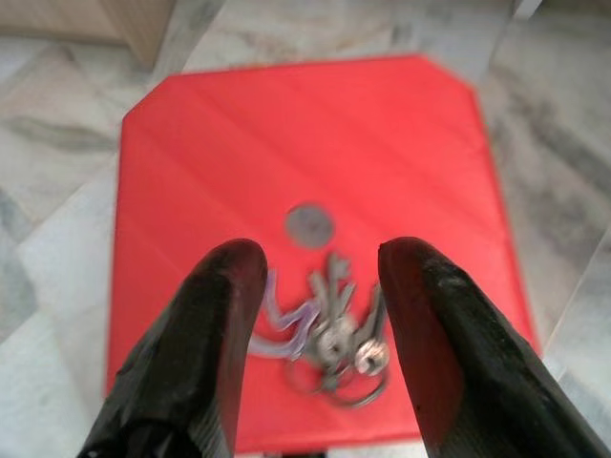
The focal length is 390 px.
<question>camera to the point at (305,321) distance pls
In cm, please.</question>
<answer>21 cm</answer>
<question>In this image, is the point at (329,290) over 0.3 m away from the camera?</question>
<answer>no</answer>
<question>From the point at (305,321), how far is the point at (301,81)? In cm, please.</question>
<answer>17 cm</answer>
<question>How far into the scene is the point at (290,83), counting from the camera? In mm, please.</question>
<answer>273 mm</answer>
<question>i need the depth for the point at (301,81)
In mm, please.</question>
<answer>274 mm</answer>
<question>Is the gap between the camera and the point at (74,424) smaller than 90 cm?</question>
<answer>yes</answer>
